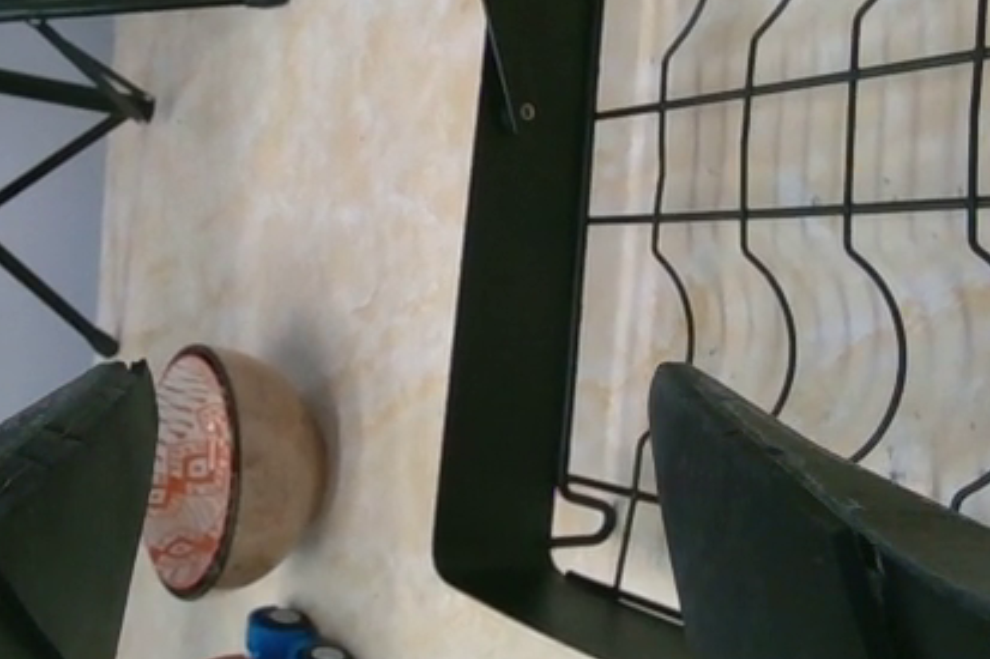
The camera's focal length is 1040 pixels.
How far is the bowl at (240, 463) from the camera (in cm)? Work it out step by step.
Real size ≈ 11.2 cm
Edges: (226, 588), (250, 359)
Apparent size = √((250 - 226)² + (588 - 359)²) = 230 px
Distance = focal length · real size / apparent size = 1040 · 11.2 / 230 = 50.6 cm
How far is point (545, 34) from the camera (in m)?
0.356
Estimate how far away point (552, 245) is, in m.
0.358
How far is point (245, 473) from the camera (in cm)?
49.2
